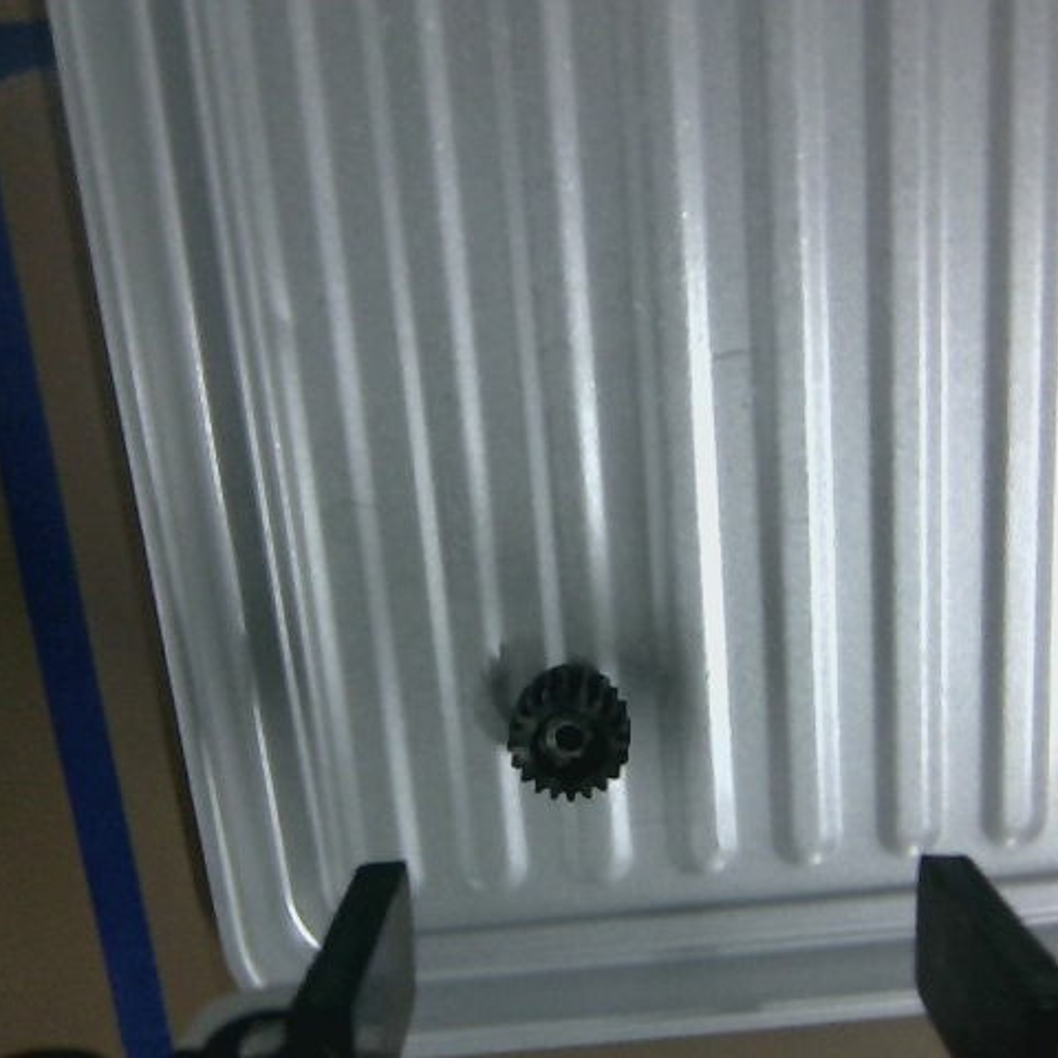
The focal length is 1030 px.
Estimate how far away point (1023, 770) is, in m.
0.196
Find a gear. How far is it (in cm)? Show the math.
Pixel: (567, 739)
Endpoints: (542, 790), (599, 676)
Size in the image = √((599 − 542)² + (790 − 676)²) = 127 px
Actual size ≈ 2.2 cm
Depth = focal length × actual size ÷ size in the image = 1030 × 2.2 ÷ 127 = 17.8 cm
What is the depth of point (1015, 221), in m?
0.172
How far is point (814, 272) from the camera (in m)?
0.173
